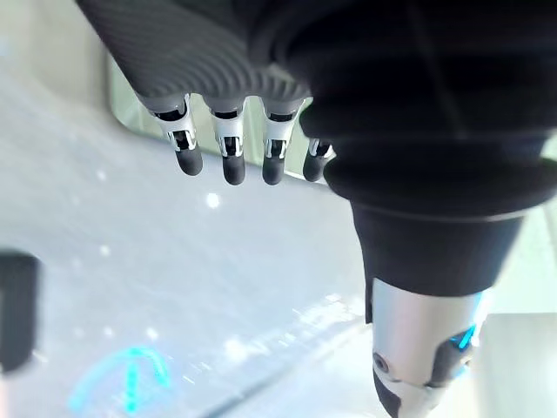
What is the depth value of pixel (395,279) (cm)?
About 6.2 centimeters.
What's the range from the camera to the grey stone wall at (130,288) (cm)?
About 11.8 centimeters.
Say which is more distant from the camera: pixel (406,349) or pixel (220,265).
Pixel (220,265).
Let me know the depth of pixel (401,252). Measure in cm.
About 5.6 centimeters.
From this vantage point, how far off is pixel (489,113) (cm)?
About 4.4 centimeters.
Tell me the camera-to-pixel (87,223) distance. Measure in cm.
About 11.1 centimeters.
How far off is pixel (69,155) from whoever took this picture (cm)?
About 11.3 centimeters.
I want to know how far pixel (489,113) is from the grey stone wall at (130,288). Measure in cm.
About 13.6 centimeters.
